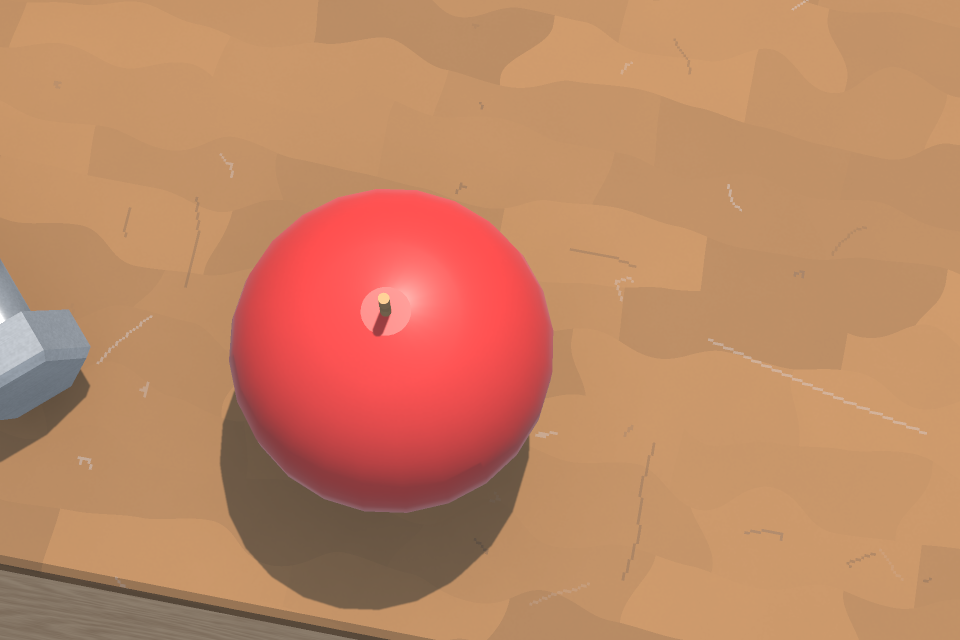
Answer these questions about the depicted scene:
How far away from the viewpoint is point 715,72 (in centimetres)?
45.3

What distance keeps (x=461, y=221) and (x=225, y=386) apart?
0.09 meters

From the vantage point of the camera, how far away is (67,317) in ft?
1.36

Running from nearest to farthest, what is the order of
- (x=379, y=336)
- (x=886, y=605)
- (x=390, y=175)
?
(x=379, y=336) → (x=886, y=605) → (x=390, y=175)

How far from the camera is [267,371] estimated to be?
1.210 ft

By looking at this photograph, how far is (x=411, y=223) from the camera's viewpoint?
0.37 m

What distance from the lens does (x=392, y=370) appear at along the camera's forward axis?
35.9 centimetres

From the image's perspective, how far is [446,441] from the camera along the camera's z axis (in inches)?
14.41

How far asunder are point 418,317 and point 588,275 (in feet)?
0.29

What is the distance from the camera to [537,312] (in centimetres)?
38.1

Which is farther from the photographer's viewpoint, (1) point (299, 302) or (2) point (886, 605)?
(2) point (886, 605)

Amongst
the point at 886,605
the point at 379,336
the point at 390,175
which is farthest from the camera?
the point at 390,175

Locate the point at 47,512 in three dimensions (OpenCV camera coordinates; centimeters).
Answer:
(-11.0, 4.9, 42.0)

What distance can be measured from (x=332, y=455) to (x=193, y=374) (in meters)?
0.08

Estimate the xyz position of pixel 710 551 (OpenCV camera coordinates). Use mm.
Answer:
(58, 59, 419)

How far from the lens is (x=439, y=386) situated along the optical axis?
0.36 metres

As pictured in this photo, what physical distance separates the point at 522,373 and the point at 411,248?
3.8 centimetres

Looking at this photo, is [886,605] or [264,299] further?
[886,605]

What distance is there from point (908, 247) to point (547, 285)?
9.7 centimetres

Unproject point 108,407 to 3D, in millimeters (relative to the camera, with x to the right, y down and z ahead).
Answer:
(-96, 23, 427)

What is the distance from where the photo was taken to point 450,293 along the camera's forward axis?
36.5cm

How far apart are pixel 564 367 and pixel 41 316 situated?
133mm
